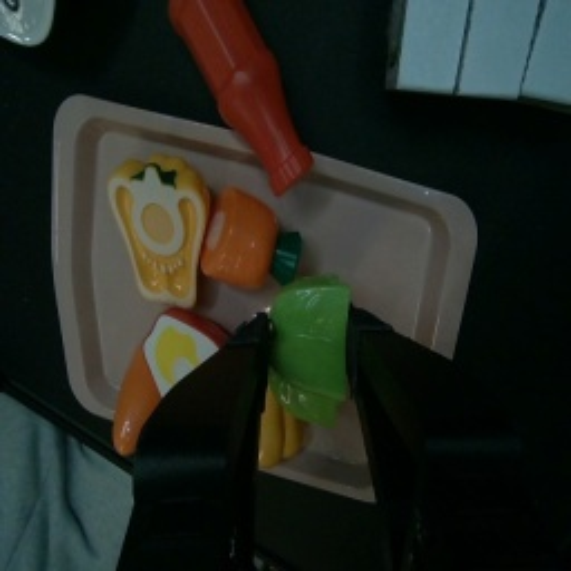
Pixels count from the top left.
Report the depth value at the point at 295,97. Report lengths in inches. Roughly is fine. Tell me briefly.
Approximately 6 inches.
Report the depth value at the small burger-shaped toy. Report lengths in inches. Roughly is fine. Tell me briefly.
The camera can't see the small burger-shaped toy from here.
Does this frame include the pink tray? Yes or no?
yes
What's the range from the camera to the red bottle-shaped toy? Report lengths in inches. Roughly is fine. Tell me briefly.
Roughly 5 inches.
